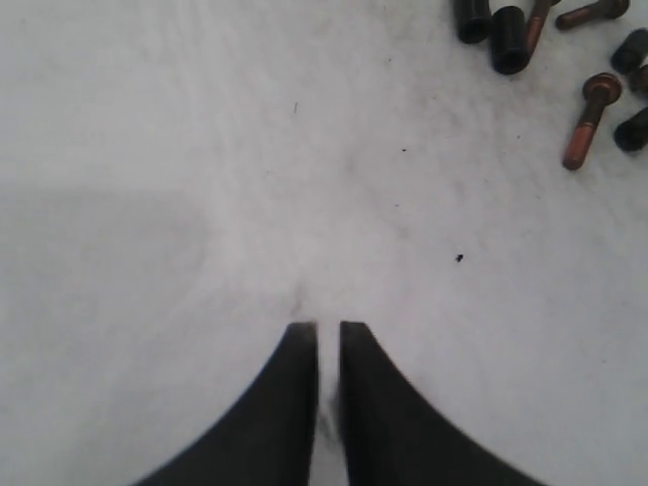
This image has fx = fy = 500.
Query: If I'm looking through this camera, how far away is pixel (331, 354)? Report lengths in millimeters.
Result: 166 millimeters
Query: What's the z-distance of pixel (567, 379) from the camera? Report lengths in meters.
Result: 0.20 meters
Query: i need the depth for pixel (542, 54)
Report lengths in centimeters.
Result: 31 centimeters
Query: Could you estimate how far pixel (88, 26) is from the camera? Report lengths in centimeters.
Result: 18 centimeters
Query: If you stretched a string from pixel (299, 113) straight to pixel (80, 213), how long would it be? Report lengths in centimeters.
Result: 9 centimeters
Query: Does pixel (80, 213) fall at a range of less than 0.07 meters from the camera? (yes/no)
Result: no
